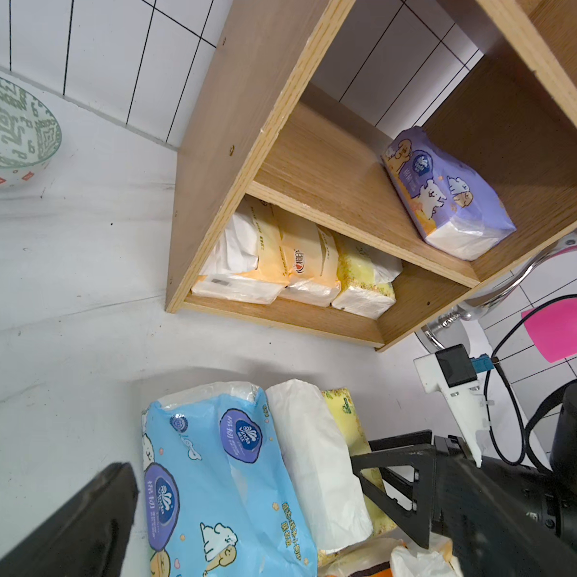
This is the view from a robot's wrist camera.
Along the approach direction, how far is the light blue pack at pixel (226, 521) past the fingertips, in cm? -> 5.9 centimeters
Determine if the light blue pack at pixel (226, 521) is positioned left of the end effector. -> yes
